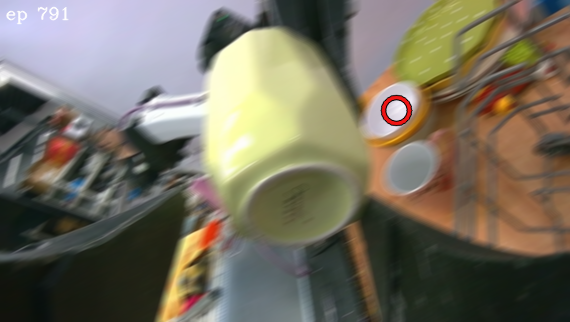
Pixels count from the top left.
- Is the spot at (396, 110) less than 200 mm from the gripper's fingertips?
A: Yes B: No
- B
